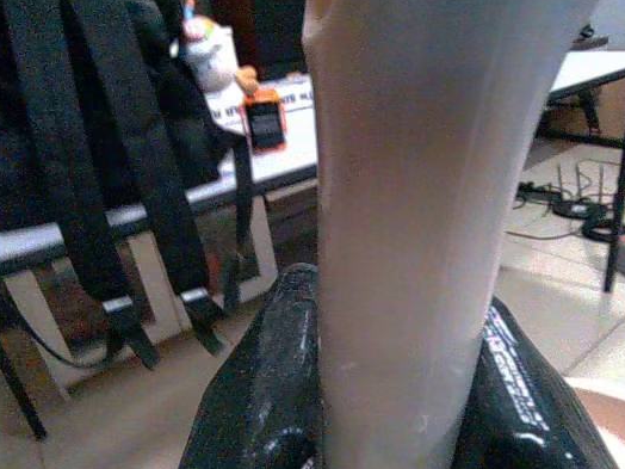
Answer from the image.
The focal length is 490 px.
### Is the spot at pixel column 457, row 420 in front of the spot at pixel column 99, row 88, as seen from the camera? (Y/N)
Y

### Is the spot at pixel column 45, row 123 further back in the scene than the spot at pixel column 580, row 24? (Y/N)
Y

### Report the depth value at the spot at pixel column 106, row 54. Answer in m. Reply in plain English.
The range from the camera to the spot at pixel column 106, row 54 is 0.431 m.

### Where along the depth axis is the spot at pixel column 344, row 443, counting from the camera in m? Reply in plain English.
The range from the camera to the spot at pixel column 344, row 443 is 0.065 m.

### Tell me the distance between the spot at pixel column 580, row 24 and the spot at pixel column 45, row 123. Answer in m. Reply in plain English.
The spot at pixel column 45, row 123 lies at a distance from the spot at pixel column 580, row 24 of about 0.450 m.

### In this picture, how far from the camera is the spot at pixel column 5, row 229 in m? Reply in plain English.
Looking through the camera, the spot at pixel column 5, row 229 is about 0.513 m away.

### distance the spot at pixel column 106, row 54 and the spot at pixel column 5, row 229
Answer in m. Reply in plain English.
Measured in 3D, the distance from the spot at pixel column 106, row 54 to the spot at pixel column 5, row 229 is 0.221 m.

